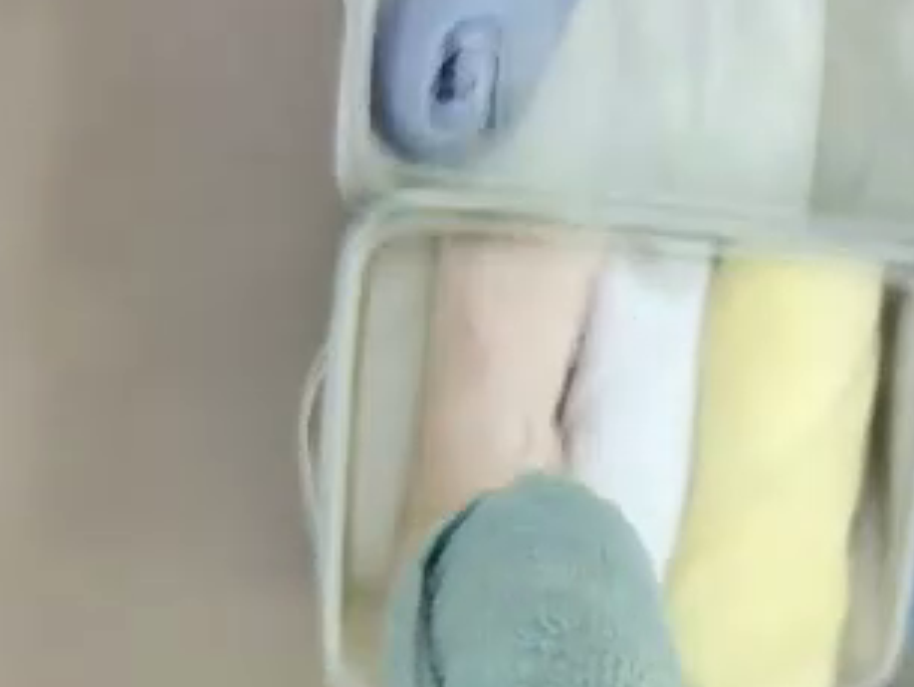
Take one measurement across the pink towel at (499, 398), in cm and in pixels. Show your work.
Real size ~ 6.8 cm
Edge pixels: (423, 388), (559, 407)
Apparent size = sqrt((559 - 423)**2 + (407 - 388)**2) = 137 px
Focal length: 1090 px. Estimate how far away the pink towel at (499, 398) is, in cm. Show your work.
Depth = focal length * real size / apparent size = 1090 * 6.8 / 137 = 54.1 cm
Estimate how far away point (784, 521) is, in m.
0.499
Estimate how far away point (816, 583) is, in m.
0.506
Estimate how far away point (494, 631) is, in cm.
16.9
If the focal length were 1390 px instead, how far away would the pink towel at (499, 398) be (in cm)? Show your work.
Depth = focal length * real size / apparent size = 1390 * 6.8 / 137 = 69.0 cm
